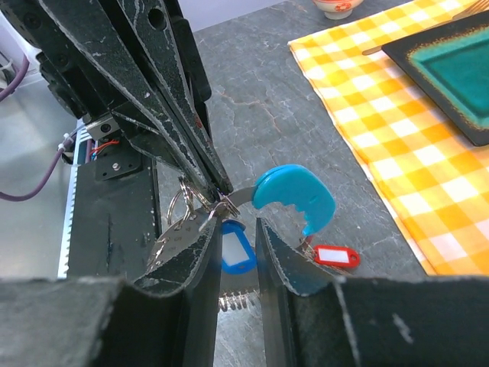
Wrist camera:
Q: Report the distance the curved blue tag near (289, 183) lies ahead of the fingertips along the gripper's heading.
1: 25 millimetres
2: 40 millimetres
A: 1
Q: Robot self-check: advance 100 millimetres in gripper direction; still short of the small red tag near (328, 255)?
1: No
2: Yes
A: 1
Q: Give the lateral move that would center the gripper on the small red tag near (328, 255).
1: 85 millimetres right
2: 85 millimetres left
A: 1
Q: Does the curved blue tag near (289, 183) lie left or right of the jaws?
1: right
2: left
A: 1
